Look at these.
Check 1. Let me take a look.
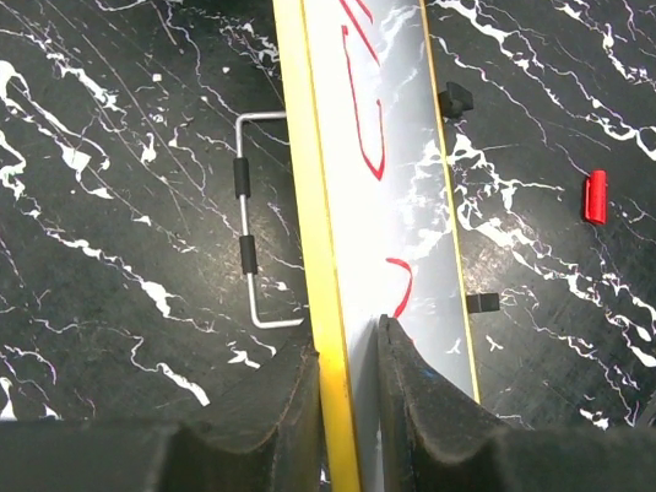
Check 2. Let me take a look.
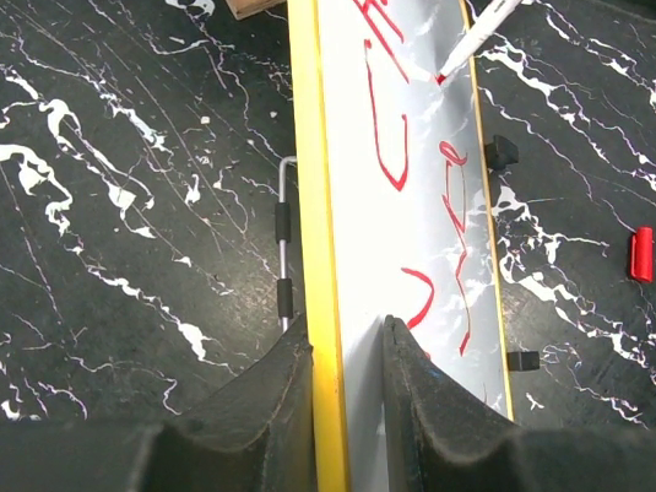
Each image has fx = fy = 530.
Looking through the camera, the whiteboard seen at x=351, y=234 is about 0.13 m away.
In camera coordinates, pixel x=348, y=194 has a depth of 0.13 m.
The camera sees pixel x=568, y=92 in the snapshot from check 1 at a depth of 0.42 m.
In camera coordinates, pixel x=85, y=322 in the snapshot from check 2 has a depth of 0.36 m.
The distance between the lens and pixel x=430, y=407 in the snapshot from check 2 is 0.08 m.
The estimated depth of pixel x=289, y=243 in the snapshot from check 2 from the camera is 0.38 m.
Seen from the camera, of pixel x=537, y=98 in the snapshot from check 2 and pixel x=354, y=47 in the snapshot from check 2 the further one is pixel x=537, y=98 in the snapshot from check 2.
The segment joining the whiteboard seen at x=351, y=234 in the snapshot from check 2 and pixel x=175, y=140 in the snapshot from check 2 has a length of 0.29 m.
